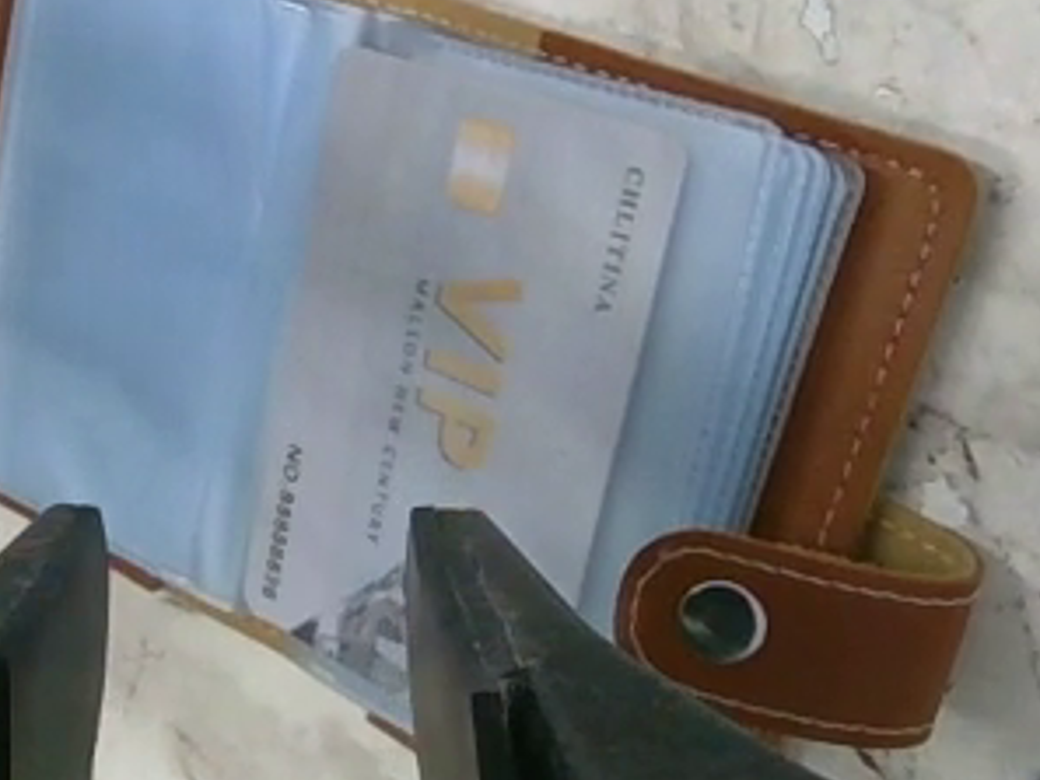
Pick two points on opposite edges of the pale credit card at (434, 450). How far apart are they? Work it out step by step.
Actual span: about 8.9 cm
Endpoints: (375, 707), (518, 86)
Span in the image = sqrt((518 - 375)^2 + (707 - 86)^2) = 637 px
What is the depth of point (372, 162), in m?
0.204
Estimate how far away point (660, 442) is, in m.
0.182
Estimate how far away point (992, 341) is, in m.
0.170
